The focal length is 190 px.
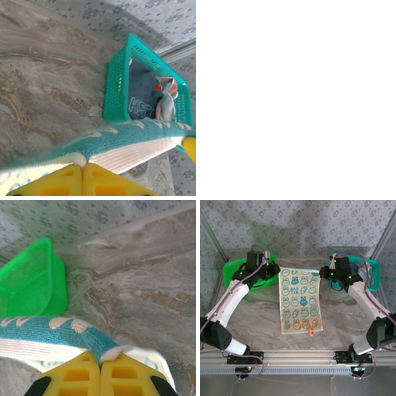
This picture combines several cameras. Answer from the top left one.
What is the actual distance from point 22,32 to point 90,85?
0.213m

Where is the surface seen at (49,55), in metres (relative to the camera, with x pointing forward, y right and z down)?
(0.449, -0.115, -0.100)

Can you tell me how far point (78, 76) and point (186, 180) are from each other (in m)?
0.576

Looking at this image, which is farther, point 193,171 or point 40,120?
point 193,171

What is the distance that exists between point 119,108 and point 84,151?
366mm

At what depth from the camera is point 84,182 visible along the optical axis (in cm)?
7.1

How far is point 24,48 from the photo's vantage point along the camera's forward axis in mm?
405

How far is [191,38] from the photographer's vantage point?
0.752 m

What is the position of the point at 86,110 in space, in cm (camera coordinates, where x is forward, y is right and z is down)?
(48.9, -3.1, 3.3)

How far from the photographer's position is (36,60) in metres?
0.420

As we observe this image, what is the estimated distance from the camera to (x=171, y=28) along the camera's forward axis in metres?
0.676

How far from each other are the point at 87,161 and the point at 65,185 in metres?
0.023

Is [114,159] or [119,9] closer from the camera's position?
[114,159]

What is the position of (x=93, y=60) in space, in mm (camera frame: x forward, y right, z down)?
(556, -15, -106)

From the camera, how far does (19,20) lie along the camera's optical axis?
414 mm

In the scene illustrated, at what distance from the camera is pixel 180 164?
0.765 metres

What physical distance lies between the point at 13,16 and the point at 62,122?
10.09 inches

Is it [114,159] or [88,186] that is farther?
[114,159]

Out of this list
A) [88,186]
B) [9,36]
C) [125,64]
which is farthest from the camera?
[125,64]

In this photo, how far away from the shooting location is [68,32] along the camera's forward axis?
513mm

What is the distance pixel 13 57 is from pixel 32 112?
4.77 inches

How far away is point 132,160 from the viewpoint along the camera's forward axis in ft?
0.375

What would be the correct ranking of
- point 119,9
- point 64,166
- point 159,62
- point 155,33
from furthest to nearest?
point 155,33
point 159,62
point 119,9
point 64,166
